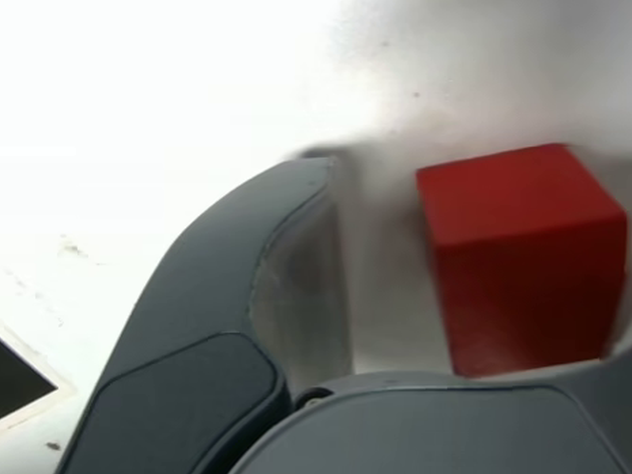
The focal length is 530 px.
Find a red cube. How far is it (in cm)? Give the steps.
Position in the image: (522, 254)
Edges: (435, 275), (628, 241)
Size in pixels = √((628 - 435)² + (275 - 241)²) = 196 px
Real size ≈ 4.0 cm
Distance from the camera = focal length × real size / size in pixels = 530 × 4.0 / 196 = 10.8 cm
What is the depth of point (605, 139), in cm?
14.1
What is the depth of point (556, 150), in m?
0.138
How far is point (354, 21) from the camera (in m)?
0.129
